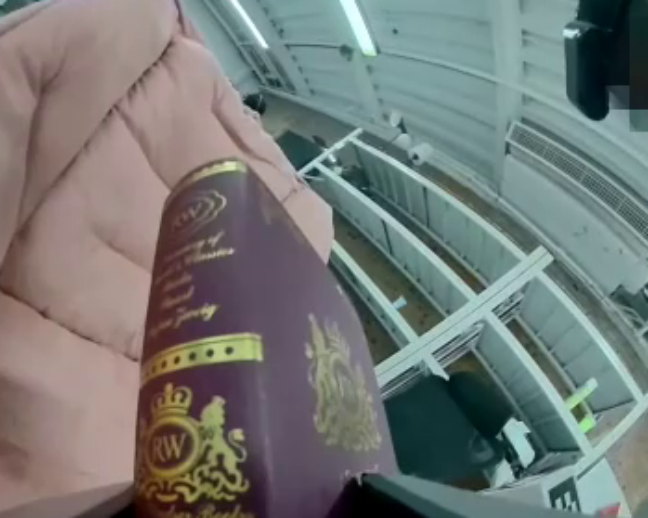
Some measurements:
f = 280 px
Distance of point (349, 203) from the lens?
8.6 feet
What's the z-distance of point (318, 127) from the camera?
14.4 feet
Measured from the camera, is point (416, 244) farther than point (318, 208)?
yes
